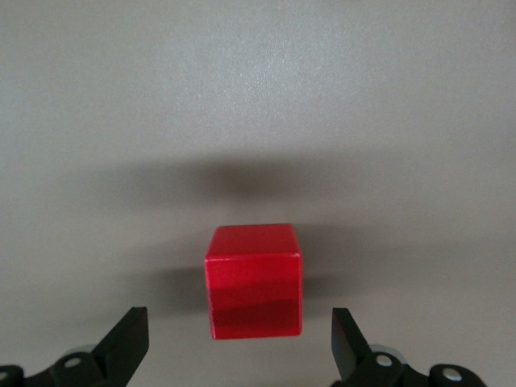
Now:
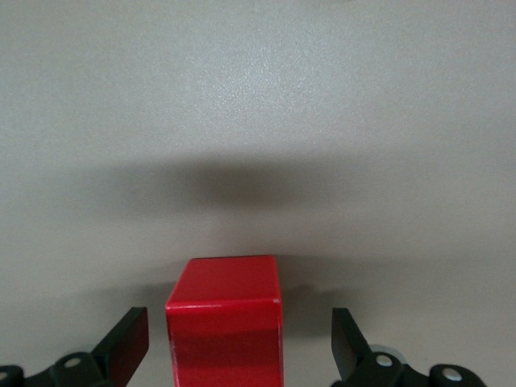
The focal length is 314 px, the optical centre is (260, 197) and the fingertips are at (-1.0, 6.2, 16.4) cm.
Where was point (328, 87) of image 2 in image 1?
[341, 75]
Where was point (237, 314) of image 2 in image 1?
[264, 266]
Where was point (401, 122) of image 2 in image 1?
[404, 107]
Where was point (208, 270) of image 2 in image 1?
[235, 234]
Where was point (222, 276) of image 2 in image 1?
[248, 239]
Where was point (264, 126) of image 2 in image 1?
[284, 110]
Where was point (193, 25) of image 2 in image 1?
[224, 20]
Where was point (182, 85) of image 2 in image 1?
[214, 73]
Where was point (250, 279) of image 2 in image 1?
[273, 240]
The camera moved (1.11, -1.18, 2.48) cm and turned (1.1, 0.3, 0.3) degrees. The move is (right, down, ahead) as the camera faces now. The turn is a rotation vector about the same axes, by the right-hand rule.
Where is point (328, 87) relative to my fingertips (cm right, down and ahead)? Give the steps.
In image 1: (341, 75)
Lens distortion: small
Without the rotation = (341, 75) rotated by (-1.1, -0.3, -0.3) degrees = (338, 82)
Parallax in x = 338 − 328 = 10 px
Pixels from centre = 338 − 260 = 78 px
Depth = (focal length × move right − pixels from centre × move ahead) ÷ parallax = (314 × 1.11 − 78 × 2.48) ÷ 10 = (348.54 − 193.44) ÷ 10 = 155.1 ÷ 10 = 15.5 cm
Right of the camera = (x − centre x) × depth ÷ focal length = (328 − 260) × 15.5 ÷ 314 = 3.4 cm
Down from the camera = (y − centre y) × depth ÷ focal length = (87 − 197) × 15.5 ÷ 314 = -5.4 cm
From the fingertips = (right, down, depth) − fingertips = (3.4, -5.4, 15.5) − (-1.0, 6.2, 16.4) = (4.4, -11.6, -0.9) cm
Is that point where the fingertips would close? no
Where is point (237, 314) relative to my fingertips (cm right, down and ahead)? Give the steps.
In image 1: (264, 266)
Lens distortion: small
Without the rotation = (264, 266) rotated by (-1.1, -0.3, -0.3) degrees = (263, 272)
Parallax in y = 272 − 314 = -42 px
Pixels from centre = 272 − 197 = 75 px
Depth = (focal length × move down − pixels from centre × move ahead) ÷ parallax = (314 × (-1.18) − 75 × 2.48) ÷ (-42) = (-370.52 − 186) ÷ (-42) = -556.52 ÷ (-42) = 13.3 cm
Right of the camera = (x − centre x) × depth ÷ focal length = (237 − 260) × 13.3 ÷ 314 = -1.0 cm
Down from the camera = (y − centre y) × depth ÷ focal length = (314 − 197) × 13.3 ÷ 314 = 5.0 cm
From the fingertips = (right, down, depth) − fingertips = (-1.0, 5.0, 13.3) − (-1.0, 6.2, 16.4) = (0.0, -1.2, -3.1) cm
Is that point where the fingertips would close? maybe
